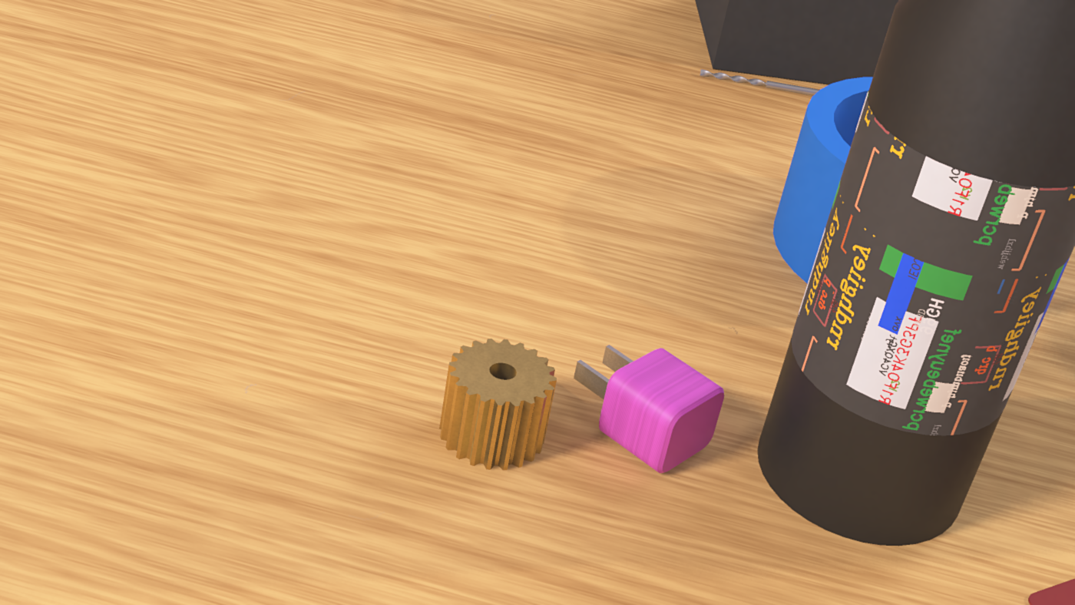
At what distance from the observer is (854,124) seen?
535 millimetres

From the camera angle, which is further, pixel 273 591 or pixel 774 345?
pixel 774 345

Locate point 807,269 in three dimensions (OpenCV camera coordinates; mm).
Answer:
(93, -11, 504)

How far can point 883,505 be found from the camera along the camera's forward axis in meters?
0.393

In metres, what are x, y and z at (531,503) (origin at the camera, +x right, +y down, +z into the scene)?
(-0.002, 0.054, 0.393)

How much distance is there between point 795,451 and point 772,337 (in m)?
0.081

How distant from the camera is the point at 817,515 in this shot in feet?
1.319

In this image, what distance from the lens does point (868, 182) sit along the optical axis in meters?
0.358

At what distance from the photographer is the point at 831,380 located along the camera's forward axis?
383 mm

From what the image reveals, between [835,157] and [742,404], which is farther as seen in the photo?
[835,157]

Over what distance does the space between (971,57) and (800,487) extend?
0.133m

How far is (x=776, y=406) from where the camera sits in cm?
41.0

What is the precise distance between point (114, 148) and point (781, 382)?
24.9 cm

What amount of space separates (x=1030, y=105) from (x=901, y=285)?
5.6 cm

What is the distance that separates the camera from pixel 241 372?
0.419m

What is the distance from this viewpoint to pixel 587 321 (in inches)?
18.39

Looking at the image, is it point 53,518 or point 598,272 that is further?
point 598,272
